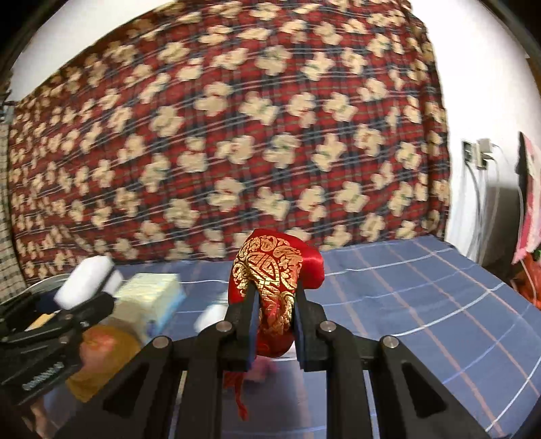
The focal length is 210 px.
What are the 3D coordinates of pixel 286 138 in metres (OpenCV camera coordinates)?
(0.027, -0.196, 0.401)

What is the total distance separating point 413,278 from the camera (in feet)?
1.051

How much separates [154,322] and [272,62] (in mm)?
522

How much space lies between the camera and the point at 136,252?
454mm

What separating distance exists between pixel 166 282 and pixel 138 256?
0.253m

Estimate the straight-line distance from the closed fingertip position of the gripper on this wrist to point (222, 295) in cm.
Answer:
24.0

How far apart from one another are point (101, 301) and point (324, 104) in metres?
0.496

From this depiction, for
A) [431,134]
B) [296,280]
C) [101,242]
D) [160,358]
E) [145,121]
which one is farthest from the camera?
[101,242]

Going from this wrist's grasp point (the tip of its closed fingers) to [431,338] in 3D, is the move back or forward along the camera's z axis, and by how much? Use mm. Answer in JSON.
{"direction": "forward", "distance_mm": 52}

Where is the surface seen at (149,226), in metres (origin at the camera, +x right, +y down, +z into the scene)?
(-0.293, -0.015, 0.430)

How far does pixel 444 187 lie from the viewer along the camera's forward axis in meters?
0.419

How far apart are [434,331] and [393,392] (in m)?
0.248

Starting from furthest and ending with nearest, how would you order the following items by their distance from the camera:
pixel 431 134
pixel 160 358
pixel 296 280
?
pixel 431 134 → pixel 296 280 → pixel 160 358

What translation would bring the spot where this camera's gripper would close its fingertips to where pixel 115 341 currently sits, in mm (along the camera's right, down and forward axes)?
(-174, 84, 26)

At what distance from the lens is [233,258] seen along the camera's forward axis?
492mm

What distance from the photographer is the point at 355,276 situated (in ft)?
1.192

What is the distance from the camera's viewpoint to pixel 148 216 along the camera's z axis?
16.60 inches

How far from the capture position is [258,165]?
415 millimetres

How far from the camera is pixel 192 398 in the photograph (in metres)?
0.040

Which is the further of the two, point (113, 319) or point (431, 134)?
point (431, 134)

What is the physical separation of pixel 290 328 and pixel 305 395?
5.09 inches

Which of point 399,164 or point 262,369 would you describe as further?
point 399,164

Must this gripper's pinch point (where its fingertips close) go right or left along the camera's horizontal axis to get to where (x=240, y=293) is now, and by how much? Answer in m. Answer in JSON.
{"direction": "left", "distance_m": 0.021}

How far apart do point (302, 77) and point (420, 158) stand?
36.4 centimetres

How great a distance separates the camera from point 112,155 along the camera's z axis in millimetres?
357

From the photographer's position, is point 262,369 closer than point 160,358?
No

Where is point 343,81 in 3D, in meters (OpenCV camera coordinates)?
(0.162, -0.352, 0.367)
